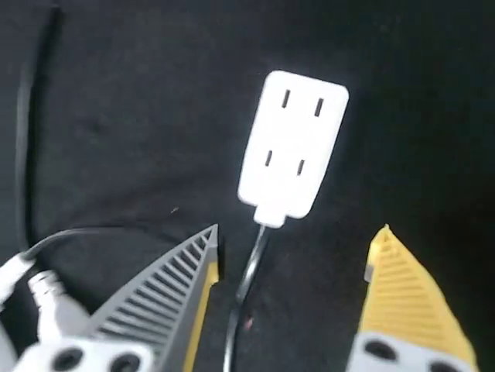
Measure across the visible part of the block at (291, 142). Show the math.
Real size ≈ 5.6 cm
Edges: (269, 225), (310, 77)
Apparent size = √((310 - 269)² + (225 - 77)²) = 154 px
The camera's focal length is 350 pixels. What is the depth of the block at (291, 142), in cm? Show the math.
Distance from the camera = focal length · real size / apparent size = 350 · 5.6 / 154 = 12.7 cm
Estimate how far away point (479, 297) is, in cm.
14.5
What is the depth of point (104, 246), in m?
0.17
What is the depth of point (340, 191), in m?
0.15
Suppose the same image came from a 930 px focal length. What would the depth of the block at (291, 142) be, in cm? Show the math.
Distance from the camera = focal length · real size / apparent size = 930 · 5.6 / 154 = 33.8 cm
